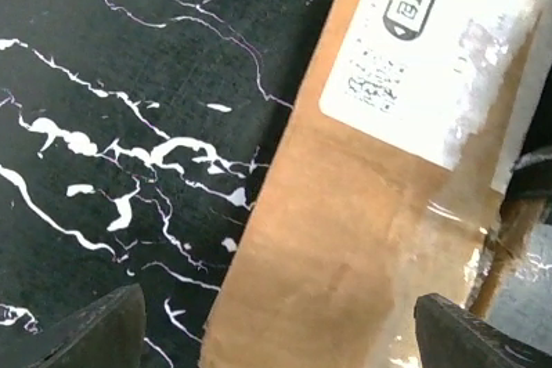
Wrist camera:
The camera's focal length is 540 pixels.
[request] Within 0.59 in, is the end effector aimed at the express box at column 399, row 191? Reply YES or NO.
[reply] NO
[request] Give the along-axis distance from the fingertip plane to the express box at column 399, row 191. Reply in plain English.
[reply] Only counting the approach direction, the express box at column 399, row 191 is forward of the fingertip plane by 3.3 cm.
